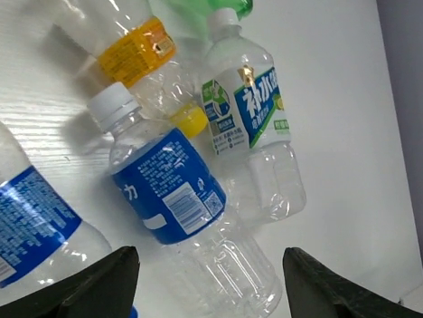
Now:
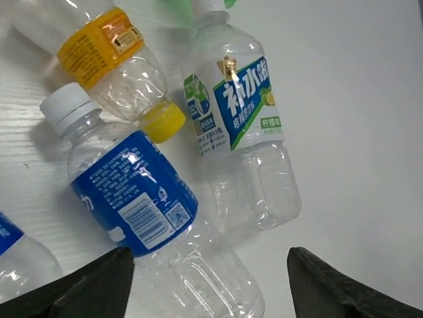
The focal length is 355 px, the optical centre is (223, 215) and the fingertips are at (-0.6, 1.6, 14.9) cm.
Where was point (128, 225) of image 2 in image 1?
[171, 212]
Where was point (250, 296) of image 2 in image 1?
[270, 279]
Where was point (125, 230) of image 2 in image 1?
[166, 217]
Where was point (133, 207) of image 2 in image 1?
[177, 195]
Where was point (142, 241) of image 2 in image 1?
[182, 227]
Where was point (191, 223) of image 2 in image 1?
[223, 211]
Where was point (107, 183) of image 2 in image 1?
[154, 173]
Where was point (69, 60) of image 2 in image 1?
[112, 61]
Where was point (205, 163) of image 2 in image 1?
[220, 161]
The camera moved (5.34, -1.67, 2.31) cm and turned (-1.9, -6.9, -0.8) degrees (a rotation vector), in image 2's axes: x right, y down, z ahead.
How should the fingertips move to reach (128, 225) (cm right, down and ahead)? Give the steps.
Same point in image 1: (171, 212)
Lens distortion: small
Without the rotation = (171, 212) rotated by (1.9, 6.9, 0.8) degrees = (214, 200)
Disparity in x = 214 - 128 = 86 px
Pixels from centre = 214 - 223 = -9 px
Depth = (focal length * move right - pixels from centre * move ahead) / disparity = (355 * 5.34 - (-9) * 2.31) / 86 = (1895.7 - (-20.79)) / 86 = 1916.49 / 86 = 22.3 cm
Right of the camera = (x - centre x) * depth / focal length = (128 - 223) * 22.3 / 355 = -6.0 cm
Down from the camera = (y - centre y) * depth / focal length = (225 - 215) * 22.3 / 355 = 0.6 cm
Offset = (right, down, depth) - fingertips = (-6.0, 0.6, 22.3) - (-0.6, 1.6, 14.9) = (-5.4, -1.0, 7.4) cm
Would closing now pinch that exact spot? no
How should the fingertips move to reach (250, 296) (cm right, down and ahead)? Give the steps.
Same point in image 1: (270, 279)
Lens distortion: small
Without the rotation = (270, 279) rotated by (1.9, 6.9, 0.8) degrees = (313, 269)
Disparity in x = 313 - 250 = 63 px
Pixels from centre = 313 - 223 = 90 px
Depth = (focal length * move right - pixels from centre * move ahead) / disparity = (355 * 5.34 - 90 * 2.31) / 63 = (1895.7 - 207.9) / 63 = 1687.8 / 63 = 26.8 cm
Right of the camera = (x - centre x) * depth / focal length = (250 - 223) * 26.8 / 355 = 2.0 cm
Down from the camera = (y - centre y) * depth / focal length = (296 - 215) * 26.8 / 355 = 6.1 cm
Offset = (right, down, depth) - fingertips = (2.0, 6.1, 26.8) - (-0.6, 1.6, 14.9) = (2.6, 4.5, 11.9) cm
Would closing now pinch that exact spot? no
